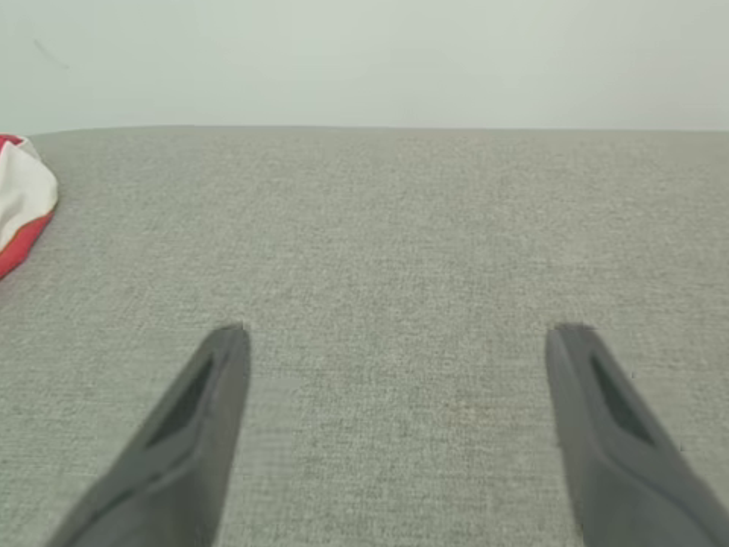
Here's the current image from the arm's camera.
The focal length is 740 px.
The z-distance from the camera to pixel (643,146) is 0.418 metres.
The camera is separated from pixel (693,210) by 0.341 metres.
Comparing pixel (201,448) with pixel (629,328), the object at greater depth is pixel (629,328).
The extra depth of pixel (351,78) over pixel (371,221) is 0.260 metres.
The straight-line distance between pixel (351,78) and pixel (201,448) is 0.548 metres.
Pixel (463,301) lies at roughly 0.285 metres from the camera.
